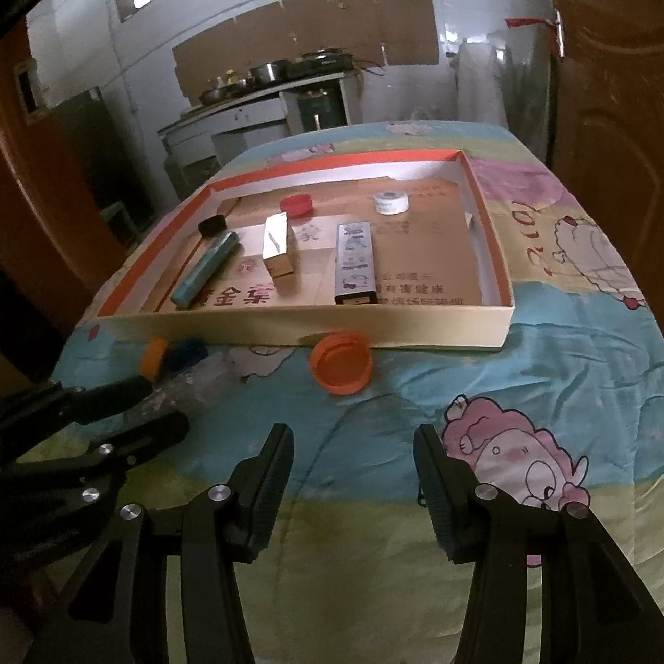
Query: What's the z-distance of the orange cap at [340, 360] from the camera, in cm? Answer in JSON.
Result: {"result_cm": 15.6}
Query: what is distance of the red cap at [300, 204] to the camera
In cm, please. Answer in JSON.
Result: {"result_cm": 25.9}
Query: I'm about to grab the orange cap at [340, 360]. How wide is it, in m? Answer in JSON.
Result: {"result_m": 0.030}
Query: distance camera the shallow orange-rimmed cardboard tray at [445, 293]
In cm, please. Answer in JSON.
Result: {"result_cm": 18.3}
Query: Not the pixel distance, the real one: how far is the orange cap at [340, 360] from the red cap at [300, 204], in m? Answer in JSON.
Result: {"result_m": 0.176}
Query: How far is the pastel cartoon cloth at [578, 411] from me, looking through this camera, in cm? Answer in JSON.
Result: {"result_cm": 12.5}
